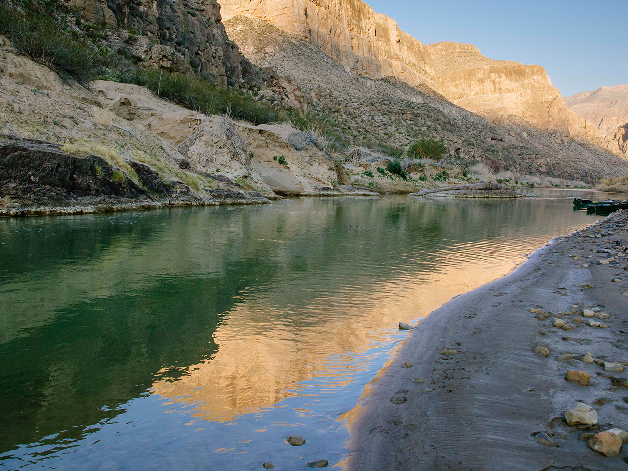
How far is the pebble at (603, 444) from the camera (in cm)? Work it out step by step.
Edge pixels: (588, 442), (622, 442)
True span: about 17.6 cm
Span in pixels = 622 - 588 = 34 px
Focal length: about 470 px
Depth = focal length * true span / span in pixels = 470 * 17.6 / 34 = 243.3 cm
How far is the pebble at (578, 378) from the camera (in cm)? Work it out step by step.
Edge pixels: (565, 375), (590, 378)
True span: about 17.1 cm
Span in pixels = sqrt((590 - 565)^2 + (378 - 375)^2) = 25 px
Depth = focal length * true span / span in pixels = 470 * 17.1 / 25 = 321.5 cm
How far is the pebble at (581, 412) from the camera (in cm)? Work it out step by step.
Edge pixels: (564, 414), (597, 414)
True span: about 18.9 cm
Span in pixels = 597 - 564 = 33 px
Depth = focal length * true span / span in pixels = 470 * 18.9 / 33 = 269.2 cm
